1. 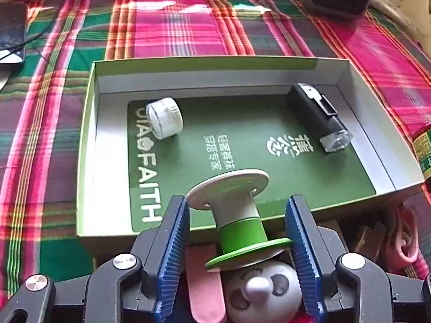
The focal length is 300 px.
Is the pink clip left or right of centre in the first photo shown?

right

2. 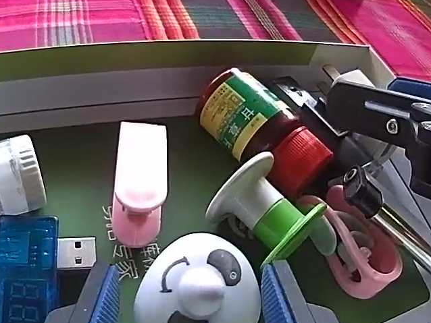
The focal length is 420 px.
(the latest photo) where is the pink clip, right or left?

left

